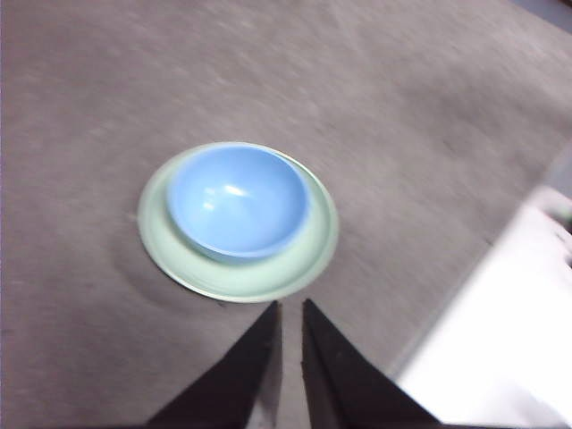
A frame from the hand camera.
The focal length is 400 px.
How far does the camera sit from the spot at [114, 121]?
511 mm.

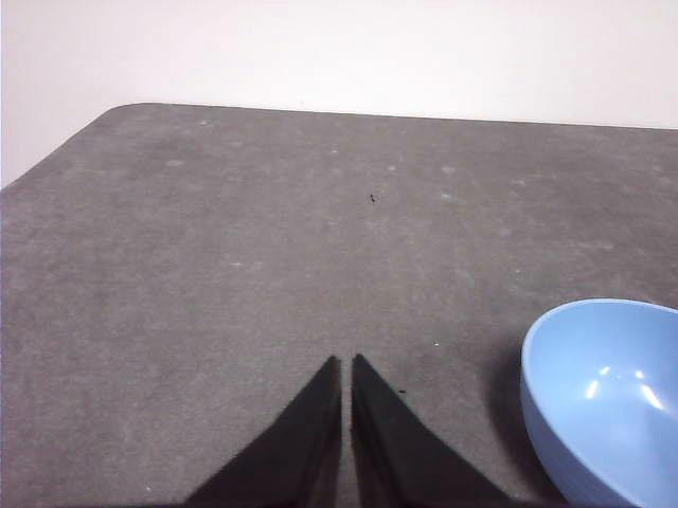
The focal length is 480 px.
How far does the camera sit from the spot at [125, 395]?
258 mm.

